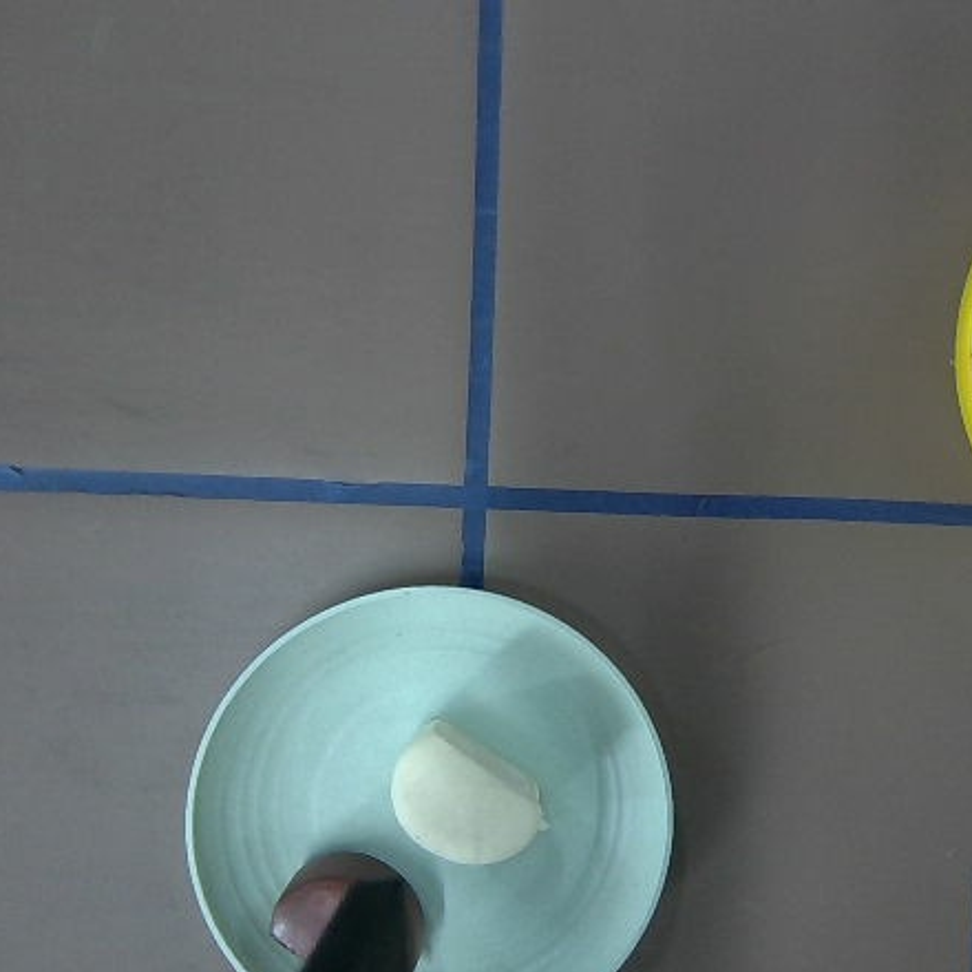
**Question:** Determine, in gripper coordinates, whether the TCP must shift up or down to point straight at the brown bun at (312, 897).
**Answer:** down

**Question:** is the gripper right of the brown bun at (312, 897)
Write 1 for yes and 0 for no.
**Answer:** 1

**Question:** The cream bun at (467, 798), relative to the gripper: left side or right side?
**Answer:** left

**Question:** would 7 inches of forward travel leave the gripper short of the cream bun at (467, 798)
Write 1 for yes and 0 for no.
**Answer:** 1

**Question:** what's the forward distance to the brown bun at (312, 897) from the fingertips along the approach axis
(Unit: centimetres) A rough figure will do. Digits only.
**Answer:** 24

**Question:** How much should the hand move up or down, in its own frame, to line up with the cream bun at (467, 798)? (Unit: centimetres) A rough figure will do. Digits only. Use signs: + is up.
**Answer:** -8

